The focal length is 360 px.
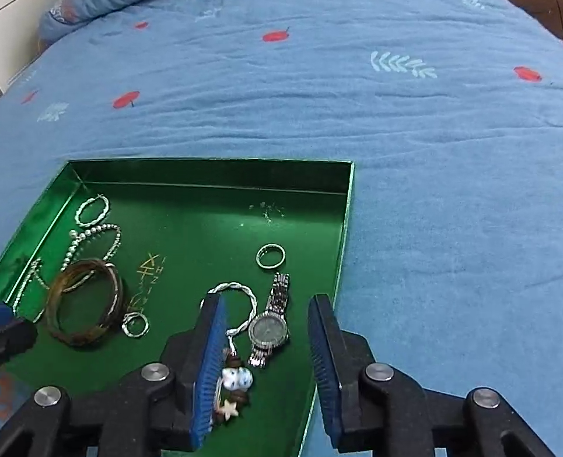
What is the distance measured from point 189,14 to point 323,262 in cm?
74.3

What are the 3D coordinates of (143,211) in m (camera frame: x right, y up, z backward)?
(-0.125, 0.014, -0.309)

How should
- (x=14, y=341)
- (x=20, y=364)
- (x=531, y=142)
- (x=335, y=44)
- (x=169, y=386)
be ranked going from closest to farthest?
(x=169, y=386) → (x=14, y=341) → (x=20, y=364) → (x=531, y=142) → (x=335, y=44)

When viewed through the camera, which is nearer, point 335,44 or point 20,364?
point 20,364

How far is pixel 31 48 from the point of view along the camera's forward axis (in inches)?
45.85

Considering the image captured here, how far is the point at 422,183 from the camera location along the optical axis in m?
0.281

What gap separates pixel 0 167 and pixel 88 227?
0.322 m

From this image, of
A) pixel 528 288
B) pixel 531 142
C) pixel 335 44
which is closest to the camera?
pixel 528 288

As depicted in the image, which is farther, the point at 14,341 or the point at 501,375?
the point at 501,375

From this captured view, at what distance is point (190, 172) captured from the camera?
0.306m

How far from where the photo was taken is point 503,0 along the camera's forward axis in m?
0.589

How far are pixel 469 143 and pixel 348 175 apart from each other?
0.140 m

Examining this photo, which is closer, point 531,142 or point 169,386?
point 169,386

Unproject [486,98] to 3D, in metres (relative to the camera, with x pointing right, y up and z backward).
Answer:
(0.236, 0.144, -0.343)

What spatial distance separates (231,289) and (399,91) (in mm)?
292

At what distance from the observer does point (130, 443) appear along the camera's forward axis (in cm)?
5.5

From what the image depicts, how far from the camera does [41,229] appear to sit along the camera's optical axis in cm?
30.7

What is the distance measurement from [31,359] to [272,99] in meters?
0.366

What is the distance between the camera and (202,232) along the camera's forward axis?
28.4 centimetres

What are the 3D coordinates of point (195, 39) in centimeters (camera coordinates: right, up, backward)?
(-15.7, 34.6, -58.3)

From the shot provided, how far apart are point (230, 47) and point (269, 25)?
0.329ft

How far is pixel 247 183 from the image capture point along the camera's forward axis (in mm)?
299

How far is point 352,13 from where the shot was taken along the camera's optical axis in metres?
0.551
